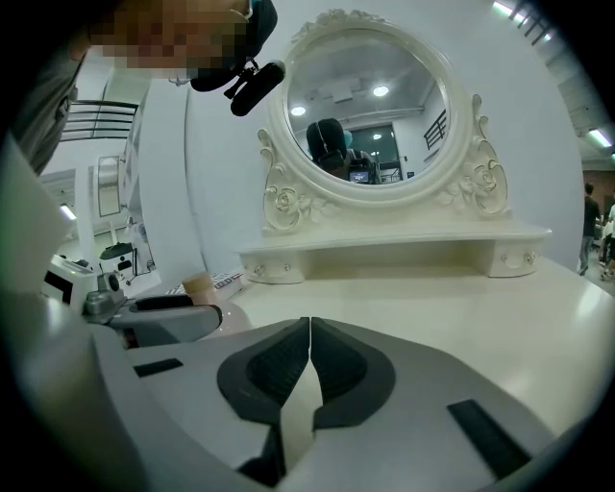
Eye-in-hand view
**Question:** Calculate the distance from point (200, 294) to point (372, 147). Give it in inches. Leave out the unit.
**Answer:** 17.6

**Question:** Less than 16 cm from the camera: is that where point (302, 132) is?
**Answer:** No

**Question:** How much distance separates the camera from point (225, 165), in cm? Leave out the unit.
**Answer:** 47.5

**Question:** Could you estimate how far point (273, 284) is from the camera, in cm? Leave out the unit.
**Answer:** 32.5

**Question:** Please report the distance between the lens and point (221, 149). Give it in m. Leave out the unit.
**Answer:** 0.462

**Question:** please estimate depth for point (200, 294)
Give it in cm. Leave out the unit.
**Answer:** 12.3

